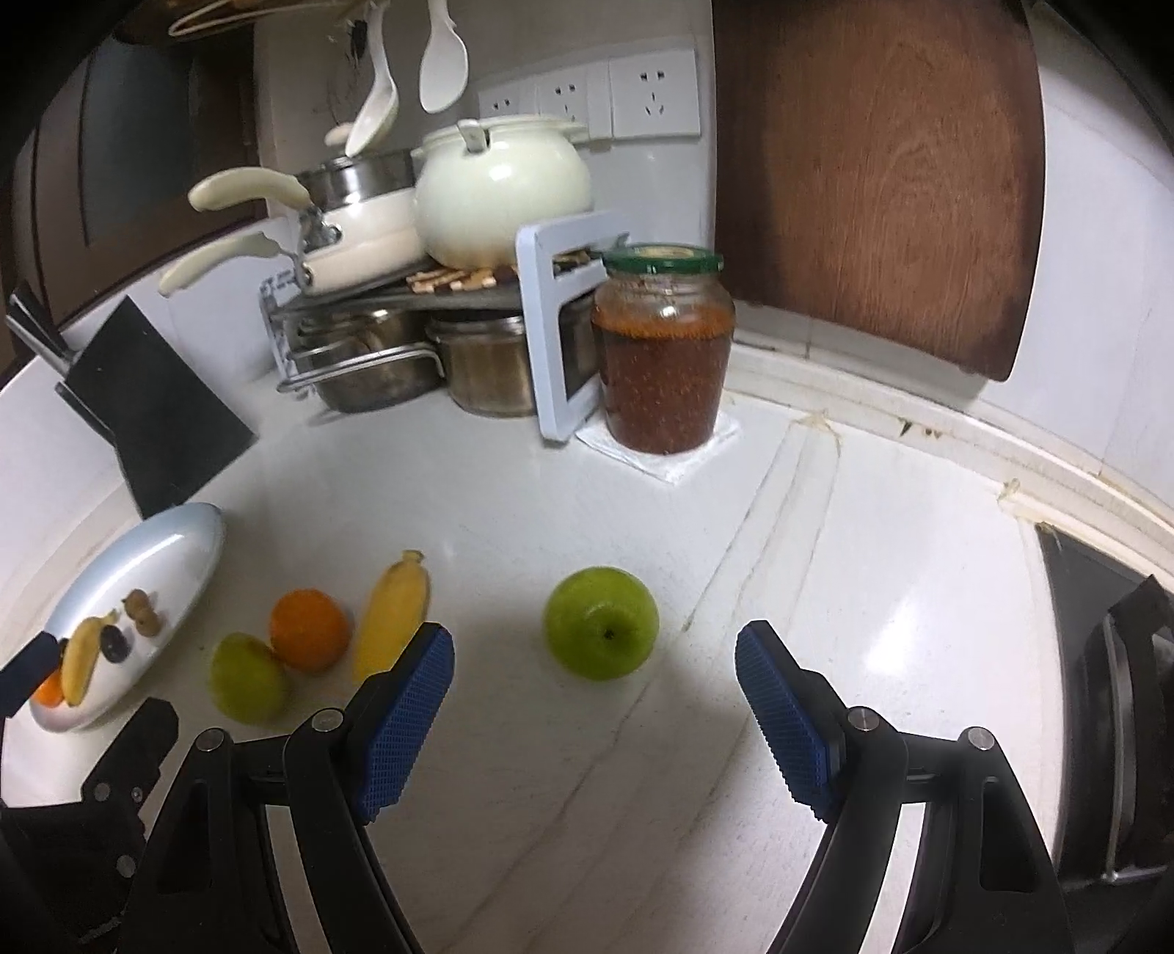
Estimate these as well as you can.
Question: A guess about which side of the green apple at (601,621) the orange at (307,624) is on turned out correct. Which side was guessed, left or right?
Answer: left

Question: If this photo were printed on thin paper and held up to a light, would the green apple at (601,621) look to the left or right of the orange at (307,624) when seen from the back?
Answer: left

